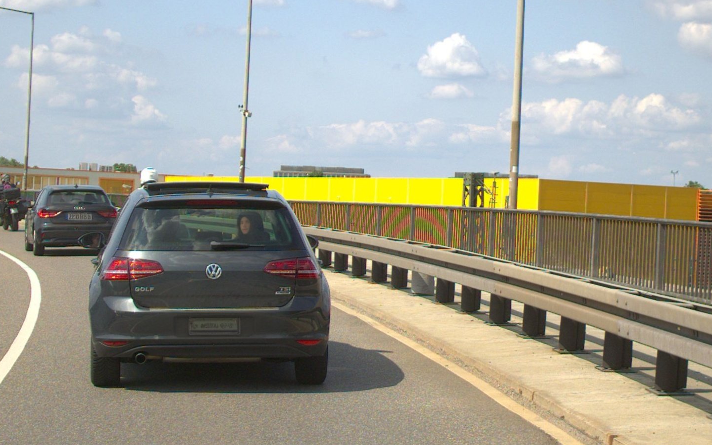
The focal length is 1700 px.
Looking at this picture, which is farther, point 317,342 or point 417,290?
point 417,290

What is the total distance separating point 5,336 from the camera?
15.9 metres

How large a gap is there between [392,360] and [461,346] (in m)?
0.93

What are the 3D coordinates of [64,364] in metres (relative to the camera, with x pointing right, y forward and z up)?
(-2.33, 13.59, -1.13)

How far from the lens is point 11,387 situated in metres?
12.1

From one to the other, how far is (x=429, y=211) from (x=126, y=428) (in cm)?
2206

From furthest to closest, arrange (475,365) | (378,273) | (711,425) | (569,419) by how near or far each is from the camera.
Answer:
1. (378,273)
2. (475,365)
3. (569,419)
4. (711,425)

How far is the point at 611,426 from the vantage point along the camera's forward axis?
10.0m

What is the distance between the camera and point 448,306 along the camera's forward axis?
18.5 metres

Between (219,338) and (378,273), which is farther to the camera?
(378,273)

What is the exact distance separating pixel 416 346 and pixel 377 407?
13.4 ft

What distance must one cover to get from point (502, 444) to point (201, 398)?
2702 mm

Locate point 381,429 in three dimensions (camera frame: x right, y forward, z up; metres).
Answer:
(0.15, 10.56, -1.28)

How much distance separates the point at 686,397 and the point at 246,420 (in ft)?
9.64

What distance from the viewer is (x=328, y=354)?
1143 centimetres

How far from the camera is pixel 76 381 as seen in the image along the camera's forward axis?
1258 centimetres

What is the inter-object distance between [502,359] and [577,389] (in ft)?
6.58

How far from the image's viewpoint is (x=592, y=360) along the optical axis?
13346 mm

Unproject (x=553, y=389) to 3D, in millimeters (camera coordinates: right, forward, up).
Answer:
(1361, 11737, -1146)

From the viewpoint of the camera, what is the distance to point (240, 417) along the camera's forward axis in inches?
424

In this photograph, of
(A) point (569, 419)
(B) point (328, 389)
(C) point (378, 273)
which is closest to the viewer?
(A) point (569, 419)

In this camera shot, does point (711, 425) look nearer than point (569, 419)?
Yes

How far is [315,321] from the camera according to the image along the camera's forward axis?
1130 cm
